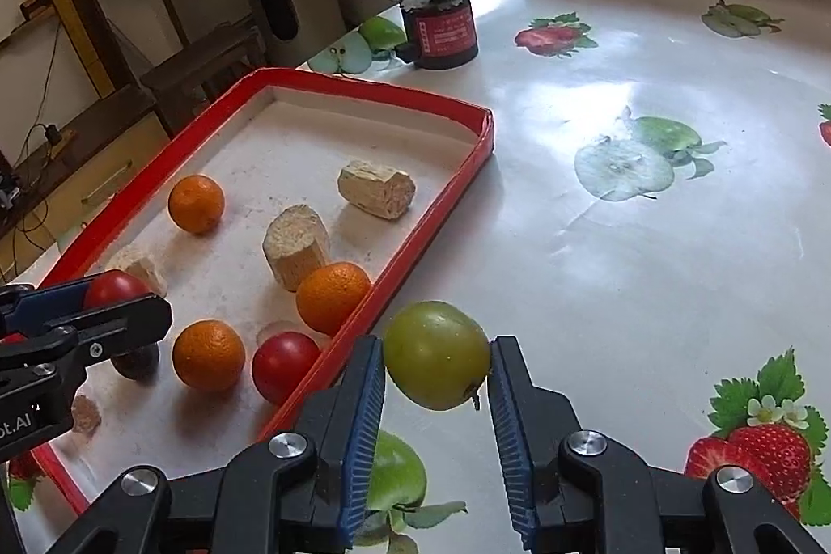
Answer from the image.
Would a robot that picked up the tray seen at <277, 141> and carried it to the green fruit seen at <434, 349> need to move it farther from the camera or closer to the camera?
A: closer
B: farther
A: closer
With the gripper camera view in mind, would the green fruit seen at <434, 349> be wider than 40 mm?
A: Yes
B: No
B: No
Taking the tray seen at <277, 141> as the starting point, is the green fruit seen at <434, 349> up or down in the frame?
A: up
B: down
B: down
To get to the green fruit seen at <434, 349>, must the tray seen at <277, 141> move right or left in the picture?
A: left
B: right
B: right
